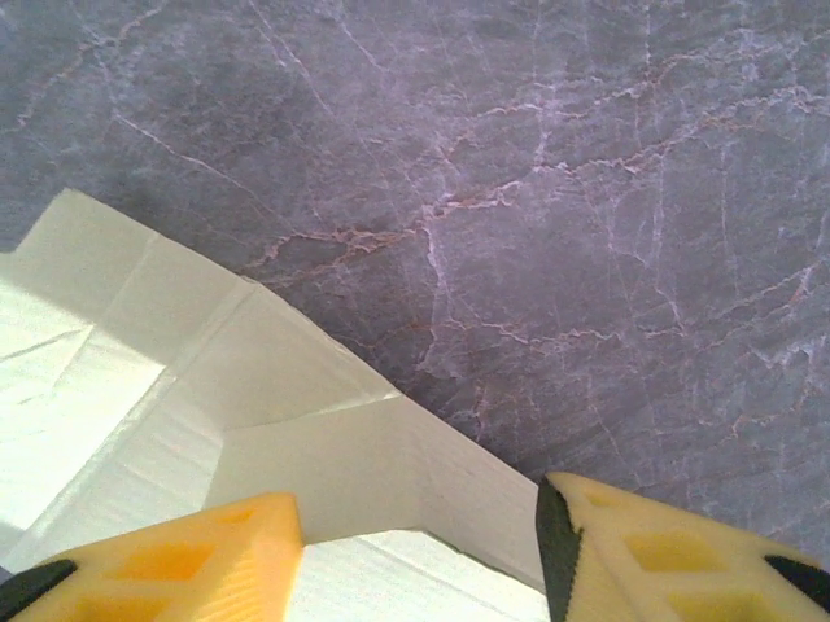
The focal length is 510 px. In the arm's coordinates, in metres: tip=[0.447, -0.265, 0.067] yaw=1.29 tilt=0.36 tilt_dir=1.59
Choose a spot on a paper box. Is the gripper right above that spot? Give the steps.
Paper box: at (298, 428)
Where the gripper would land: (410, 491)
Offset right in the picture ~ -0.017 m
Offset up in the picture ~ -0.002 m
Picture right, in the arm's axes = (cos(yaw), sin(yaw)) = (cos(1.29), sin(1.29)) = (0.277, 0.961)
Picture up, in the arm's axes = (-sin(yaw), cos(yaw)) = (-0.961, 0.277)
Move = offset right * picture right + offset up * picture up = -0.017 * (0.277, 0.961) + (-0.002) * (-0.961, 0.277) = (-0.003, -0.017) m
New position = tip + move = (0.447, -0.265) + (-0.003, -0.017) = (0.444, -0.282) m
Distance to move = sqrt((-0.003)**2 + (-0.017)**2) = 0.017 m
Lined up (within 0.02 m)? 0.017 < 0.02, so yes
